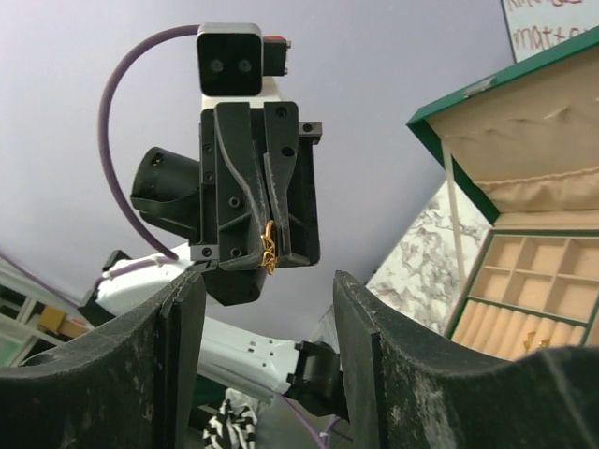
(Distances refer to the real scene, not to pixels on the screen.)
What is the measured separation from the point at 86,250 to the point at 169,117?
313 millimetres

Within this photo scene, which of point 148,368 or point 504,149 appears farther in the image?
point 504,149

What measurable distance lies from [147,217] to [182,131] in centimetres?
43.2

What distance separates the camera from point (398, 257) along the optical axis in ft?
2.54

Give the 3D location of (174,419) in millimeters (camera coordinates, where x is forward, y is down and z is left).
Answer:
(102, 50, 32)

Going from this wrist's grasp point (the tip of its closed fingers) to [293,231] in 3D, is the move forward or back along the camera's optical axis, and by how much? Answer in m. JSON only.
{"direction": "forward", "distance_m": 0.094}

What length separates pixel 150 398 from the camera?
8.5 cm

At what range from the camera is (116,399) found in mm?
68

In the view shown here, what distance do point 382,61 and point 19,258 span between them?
0.79 metres

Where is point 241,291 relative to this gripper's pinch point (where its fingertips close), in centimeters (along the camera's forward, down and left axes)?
(23.2, 4.3, 4.3)

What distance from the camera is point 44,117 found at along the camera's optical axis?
0.69 m

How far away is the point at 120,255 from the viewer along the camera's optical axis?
0.54 metres

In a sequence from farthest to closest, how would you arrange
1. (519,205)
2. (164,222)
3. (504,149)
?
1. (519,205)
2. (504,149)
3. (164,222)

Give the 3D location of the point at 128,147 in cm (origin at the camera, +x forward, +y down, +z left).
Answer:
(73.1, -14.2, 31.4)

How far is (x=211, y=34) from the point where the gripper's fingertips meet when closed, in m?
0.18

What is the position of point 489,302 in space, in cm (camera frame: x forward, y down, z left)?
(45.7, 8.7, -21.0)

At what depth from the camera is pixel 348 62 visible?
0.73 meters

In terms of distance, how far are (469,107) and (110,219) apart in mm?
650

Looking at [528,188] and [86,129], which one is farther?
[86,129]

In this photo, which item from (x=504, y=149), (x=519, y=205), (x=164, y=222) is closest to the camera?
(x=164, y=222)

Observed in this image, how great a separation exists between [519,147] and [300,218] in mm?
277

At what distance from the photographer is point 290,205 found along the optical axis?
250 millimetres

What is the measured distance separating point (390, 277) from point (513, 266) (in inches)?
12.54

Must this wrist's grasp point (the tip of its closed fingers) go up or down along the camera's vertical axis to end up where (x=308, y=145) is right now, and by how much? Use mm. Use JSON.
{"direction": "up", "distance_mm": 73}

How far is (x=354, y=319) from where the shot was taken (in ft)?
0.33

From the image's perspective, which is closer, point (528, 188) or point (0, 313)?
point (528, 188)

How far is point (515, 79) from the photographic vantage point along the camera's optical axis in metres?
0.33
